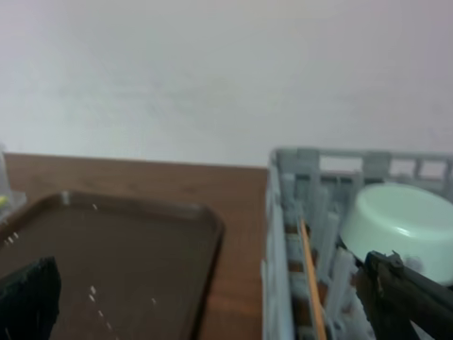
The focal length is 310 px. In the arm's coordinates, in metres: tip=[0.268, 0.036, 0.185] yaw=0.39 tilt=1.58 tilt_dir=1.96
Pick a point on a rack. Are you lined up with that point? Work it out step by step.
Rack: at (276, 235)
Going straight down, the gripper lands: below the picture
Gap right in the picture ≈ 0.058 m
Gap up in the picture ≈ 0.146 m
Picture right, in the arm's axes = (cos(yaw), sin(yaw)) = (cos(0.39), sin(0.39)) = (0.925, 0.380)
Picture up, in the arm's axes = (-sin(yaw), cos(yaw)) = (-0.380, 0.925)
Move = gap right × picture right + gap up × picture up = 0.058 × (0.925, 0.380) + 0.146 × (-0.380, 0.925) = (-0.002, 0.157) m
Target = tip + move = (0.268, 0.036) + (-0.002, 0.157) = (0.266, 0.193) m
Length of the move = √((-0.002)² + 0.157²) = 0.157 m
Lined up (within 0.02 m)? 0.157 ≥ 0.02, so no
